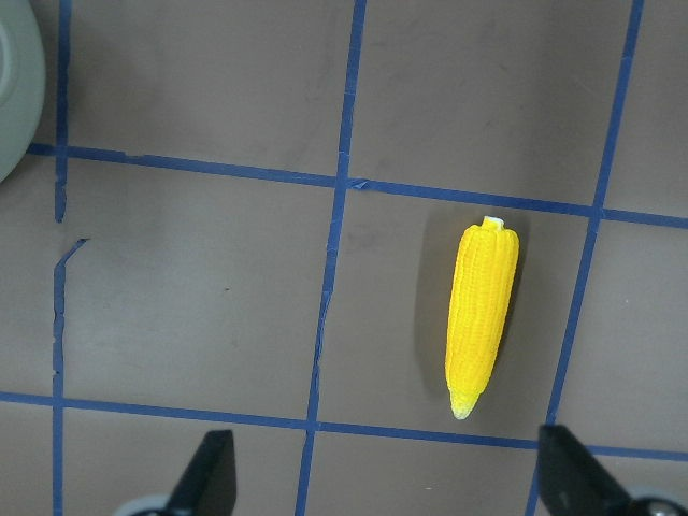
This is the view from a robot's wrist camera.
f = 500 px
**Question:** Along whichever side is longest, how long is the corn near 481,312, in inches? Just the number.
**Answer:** 7.4

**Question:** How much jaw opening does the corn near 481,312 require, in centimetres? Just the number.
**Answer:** 4.7

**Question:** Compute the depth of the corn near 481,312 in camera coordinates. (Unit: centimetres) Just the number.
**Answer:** 42.9

